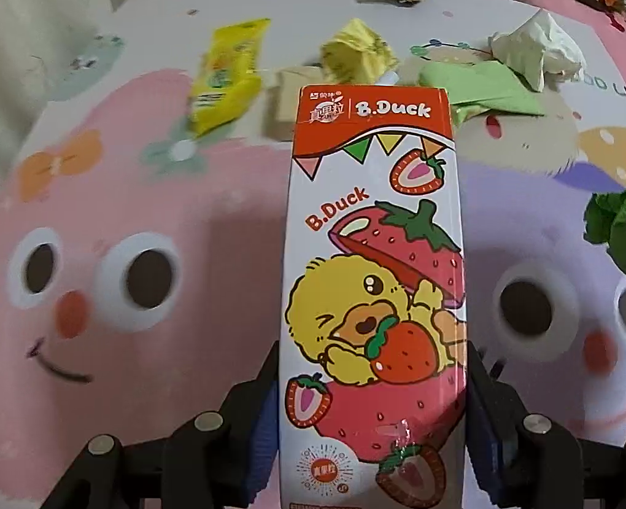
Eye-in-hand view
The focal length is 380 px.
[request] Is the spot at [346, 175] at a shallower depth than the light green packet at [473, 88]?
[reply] yes
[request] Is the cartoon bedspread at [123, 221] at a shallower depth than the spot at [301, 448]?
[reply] no
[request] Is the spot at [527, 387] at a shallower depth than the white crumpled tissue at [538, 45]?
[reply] yes
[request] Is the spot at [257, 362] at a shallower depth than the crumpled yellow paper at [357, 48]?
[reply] yes
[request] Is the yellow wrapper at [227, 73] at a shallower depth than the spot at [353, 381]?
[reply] no
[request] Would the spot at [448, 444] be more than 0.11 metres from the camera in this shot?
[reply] no
